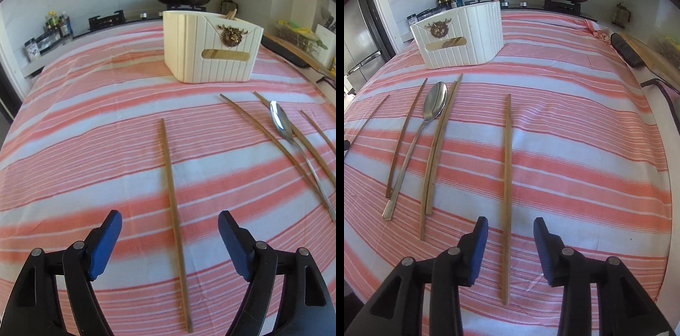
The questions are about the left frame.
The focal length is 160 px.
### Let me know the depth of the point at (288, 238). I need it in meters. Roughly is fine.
Maybe 0.12 m.

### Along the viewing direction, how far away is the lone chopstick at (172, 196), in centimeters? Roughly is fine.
Close to 15 cm.

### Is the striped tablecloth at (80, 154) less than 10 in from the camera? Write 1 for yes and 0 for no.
1

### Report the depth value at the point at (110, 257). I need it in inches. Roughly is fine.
About 5 in.

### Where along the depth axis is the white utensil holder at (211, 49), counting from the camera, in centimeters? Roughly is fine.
Around 19 cm.

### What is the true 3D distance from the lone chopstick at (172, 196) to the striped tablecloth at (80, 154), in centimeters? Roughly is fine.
I'd say 12 cm.

